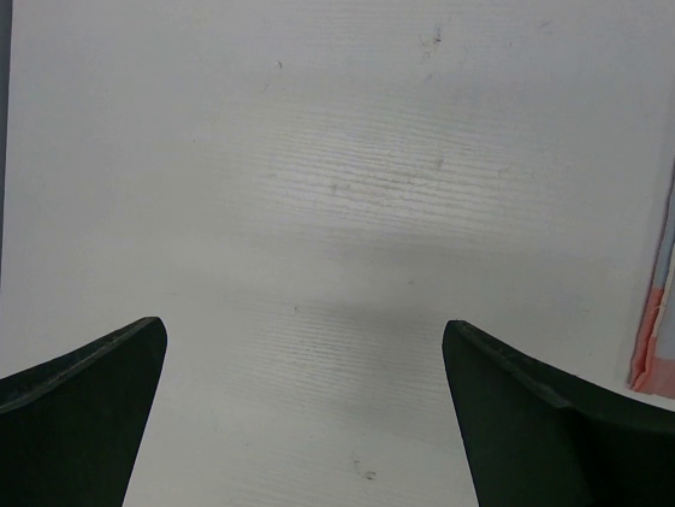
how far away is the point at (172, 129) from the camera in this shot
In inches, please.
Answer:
It's roughly 12.1 in from the lens.
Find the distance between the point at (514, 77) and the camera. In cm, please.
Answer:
It's 27.5 cm away.
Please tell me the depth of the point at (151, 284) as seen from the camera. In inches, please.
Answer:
Roughly 12.5 in from the viewpoint.
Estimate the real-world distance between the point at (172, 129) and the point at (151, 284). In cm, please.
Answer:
Best guess: 10.5 cm.
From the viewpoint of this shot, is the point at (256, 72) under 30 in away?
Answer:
Yes
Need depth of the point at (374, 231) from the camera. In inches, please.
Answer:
Maybe 11.5 in.
